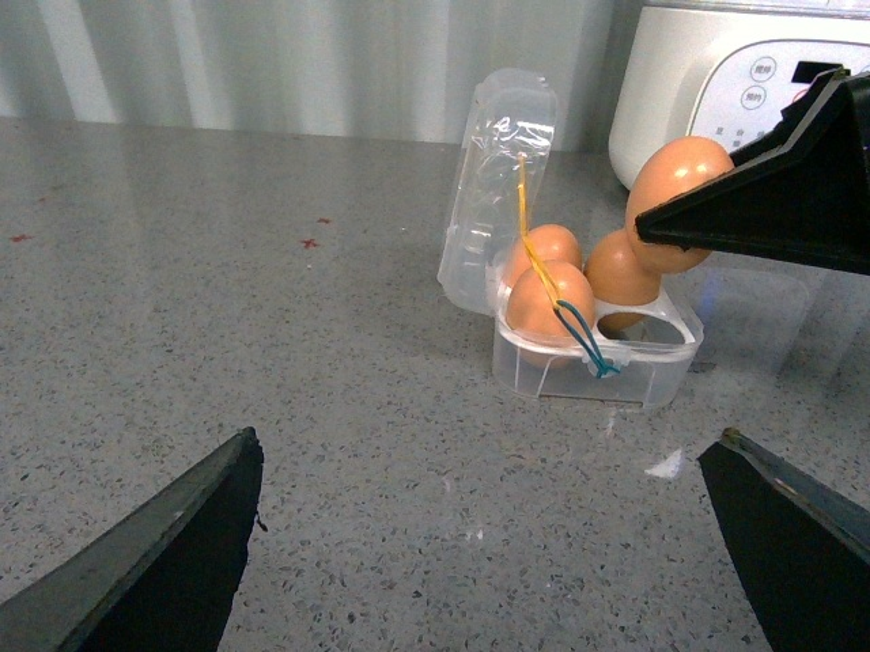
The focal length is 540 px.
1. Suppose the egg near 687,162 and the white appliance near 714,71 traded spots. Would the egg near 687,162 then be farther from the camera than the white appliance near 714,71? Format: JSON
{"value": "yes"}
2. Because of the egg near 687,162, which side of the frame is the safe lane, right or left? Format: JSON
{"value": "left"}
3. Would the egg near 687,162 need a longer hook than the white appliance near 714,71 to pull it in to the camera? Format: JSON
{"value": "no"}
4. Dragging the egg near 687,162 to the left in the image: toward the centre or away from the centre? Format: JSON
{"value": "toward the centre"}
